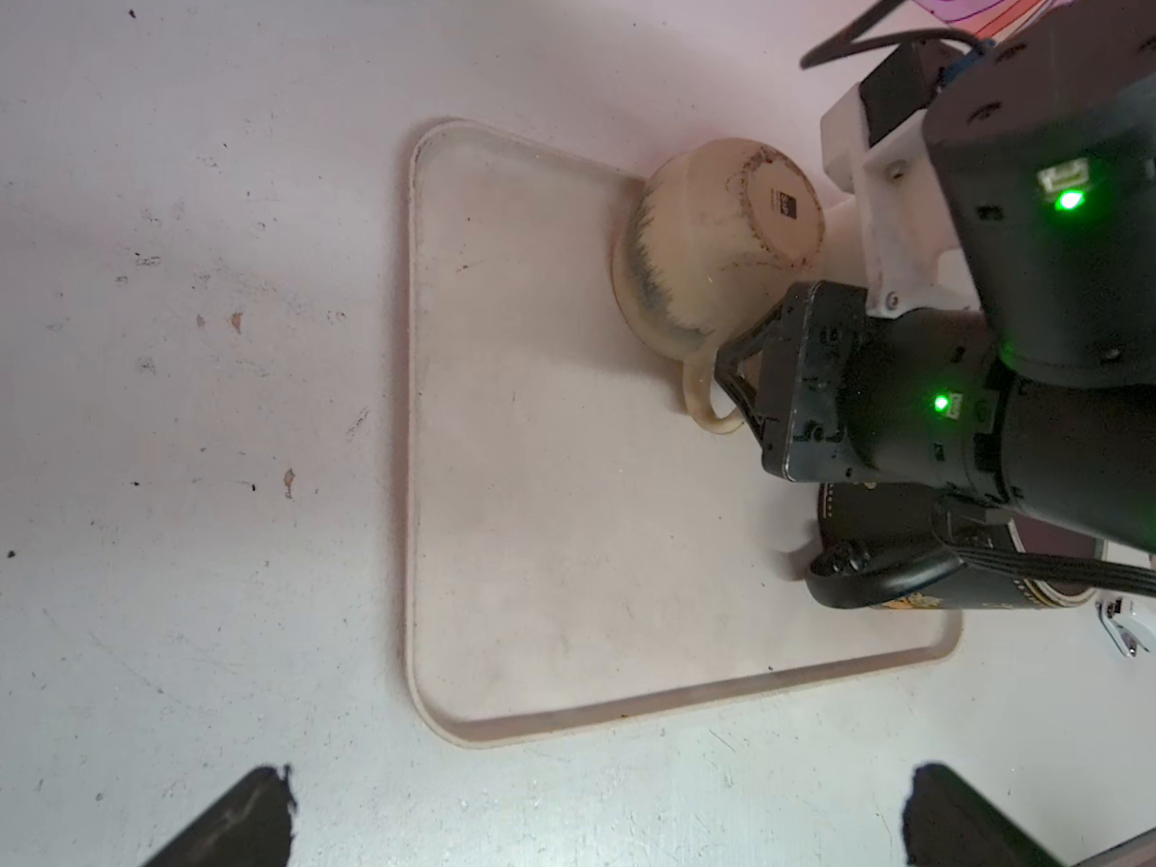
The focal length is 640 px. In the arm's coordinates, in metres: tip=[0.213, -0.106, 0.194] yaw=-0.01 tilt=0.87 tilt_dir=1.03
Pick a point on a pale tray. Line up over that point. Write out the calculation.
Pale tray: at (569, 576)
Where the gripper would land: (346, 697)
Error right in the image ≈ 0.097 m
Error up in the image ≈ 0.045 m
Image right, in the arm's axes = (cos(yaw), sin(yaw)) = (cos(-0.01), sin(-0.01)) = (1.000, -0.010)
Image up, in the arm's axes = (-sin(yaw), cos(yaw)) = (0.010, 1.000)
Move = error right · image right + error up · image up = 0.097 · (1.000, -0.010) + 0.045 · (0.010, 1.000) = (0.097, 0.044) m
Goal = tip + move = (0.213, -0.106) + (0.097, 0.044) = (0.310, -0.062) m
Length of the move = √(0.097² + 0.044²) = 0.107 m
Lined up before the move (within 0.02 m)? 0.107 ≥ 0.02, so no
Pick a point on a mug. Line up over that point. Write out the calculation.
Mug: at (716, 249)
Where the gripper would land: (346, 697)
Error right in the image ≈ 0.126 m
Error up in the image ≈ 0.175 m
Image right, in the arm's axes = (cos(yaw), sin(yaw)) = (cos(-0.01), sin(-0.01)) = (1.000, -0.010)
Image up, in the arm's axes = (-sin(yaw), cos(yaw)) = (0.010, 1.000)
Move = error right · image right + error up · image up = 0.126 · (1.000, -0.010) + 0.175 · (0.010, 1.000) = (0.128, 0.174) m
Goal = tip + move = (0.213, -0.106) + (0.128, 0.174) = (0.341, 0.068) m
Length of the move = √(0.128² + 0.174²) = 0.216 m
Lined up before the move (within 0.02 m)? 0.216 ≥ 0.02, so no
